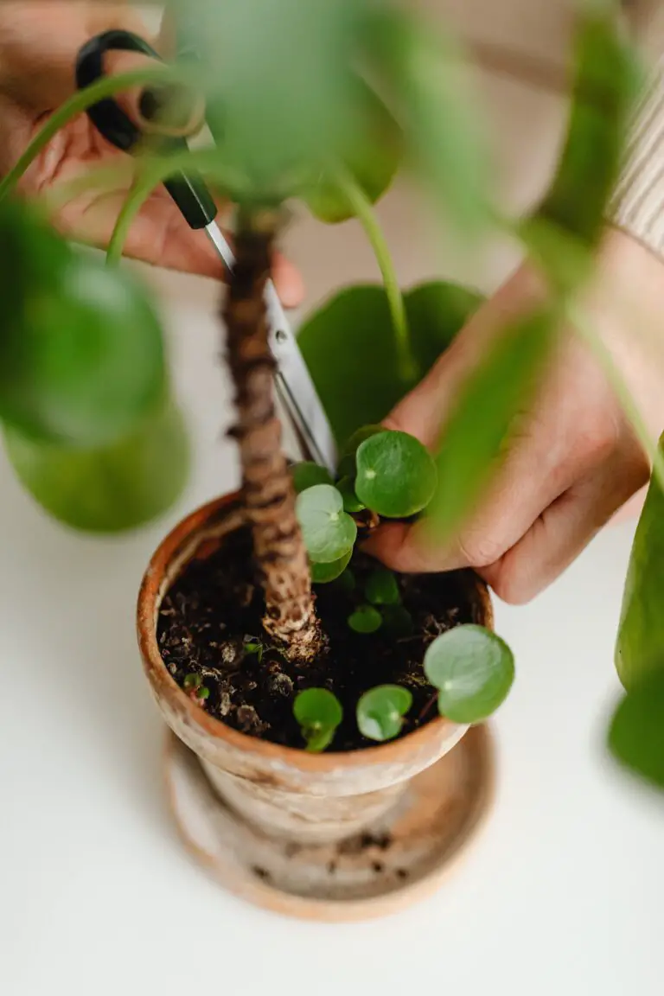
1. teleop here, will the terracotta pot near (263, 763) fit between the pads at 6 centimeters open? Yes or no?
no
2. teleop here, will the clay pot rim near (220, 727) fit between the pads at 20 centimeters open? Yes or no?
yes
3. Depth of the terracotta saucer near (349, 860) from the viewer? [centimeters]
49.6 centimeters
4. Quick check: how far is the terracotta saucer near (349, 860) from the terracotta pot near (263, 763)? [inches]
4.3 inches
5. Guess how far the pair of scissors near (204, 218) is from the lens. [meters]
0.401 meters
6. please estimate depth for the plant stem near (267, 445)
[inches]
14.2 inches
